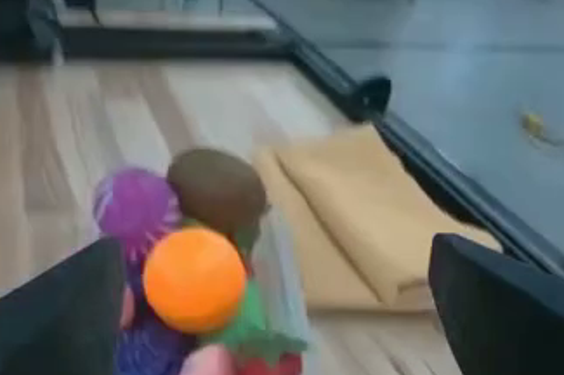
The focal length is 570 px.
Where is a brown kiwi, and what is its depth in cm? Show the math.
Location: (214, 179)
Endpoints: (170, 166), (264, 211)
Size in pixels = sqrt((264 - 170)**2 + (211 - 166)**2) = 104 px
Physical size ~ 6.3 cm
Distance = focal length * physical size / size in pixels = 570 * 6.3 / 104 = 34.5 cm
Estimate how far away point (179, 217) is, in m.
0.326
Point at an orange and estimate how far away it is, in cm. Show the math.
Location: (195, 276)
Endpoints: (195, 228), (195, 332)
Size in pixels = 332 - 228 = 104 px
Physical size ~ 5.2 cm
Distance = focal length * physical size / size in pixels = 570 * 5.2 / 104 = 28.5 cm
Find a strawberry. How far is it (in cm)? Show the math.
Location: (268, 353)
Endpoints: (238, 364), (301, 364)
Size in pixels = 301 - 238 = 63 px
Physical size ~ 2.9 cm
Distance = focal length * physical size / size in pixels = 570 * 2.9 / 63 = 26.2 cm
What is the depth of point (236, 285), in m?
0.285
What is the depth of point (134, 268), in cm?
31.1
